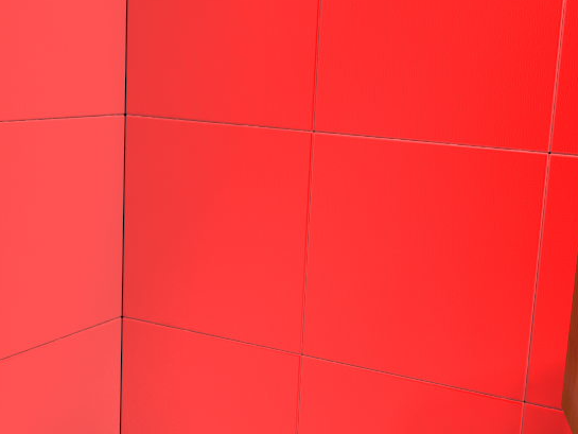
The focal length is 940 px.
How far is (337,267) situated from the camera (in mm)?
2031

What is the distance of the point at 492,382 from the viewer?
74.9 inches

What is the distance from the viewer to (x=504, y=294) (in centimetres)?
187

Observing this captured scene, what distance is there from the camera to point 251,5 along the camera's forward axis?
2.04m

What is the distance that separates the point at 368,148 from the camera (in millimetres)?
1961

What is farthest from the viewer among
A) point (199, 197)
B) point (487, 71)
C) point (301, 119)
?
point (199, 197)

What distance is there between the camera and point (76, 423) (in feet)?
7.29

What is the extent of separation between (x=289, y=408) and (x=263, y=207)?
0.46m

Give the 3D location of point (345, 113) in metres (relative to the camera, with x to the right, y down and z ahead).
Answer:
(0.12, -0.22, 1.97)

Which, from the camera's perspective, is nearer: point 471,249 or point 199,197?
point 471,249

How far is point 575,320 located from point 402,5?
0.78 meters

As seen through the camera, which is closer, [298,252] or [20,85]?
[20,85]

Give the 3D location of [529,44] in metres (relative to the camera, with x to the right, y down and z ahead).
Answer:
(0.45, -0.33, 1.78)

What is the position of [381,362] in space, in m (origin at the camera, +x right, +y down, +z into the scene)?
(0.20, 0.31, 2.01)

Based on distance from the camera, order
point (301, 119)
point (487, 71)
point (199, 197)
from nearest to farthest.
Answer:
point (487, 71), point (301, 119), point (199, 197)

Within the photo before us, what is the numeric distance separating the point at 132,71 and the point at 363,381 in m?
0.89

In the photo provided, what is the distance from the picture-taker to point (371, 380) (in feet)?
6.65

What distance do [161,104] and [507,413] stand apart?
103 centimetres

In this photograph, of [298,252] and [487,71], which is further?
[298,252]

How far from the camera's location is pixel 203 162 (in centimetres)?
216

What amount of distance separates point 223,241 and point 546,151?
2.49 feet

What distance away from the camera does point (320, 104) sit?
2.00 metres

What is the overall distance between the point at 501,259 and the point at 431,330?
0.22 m
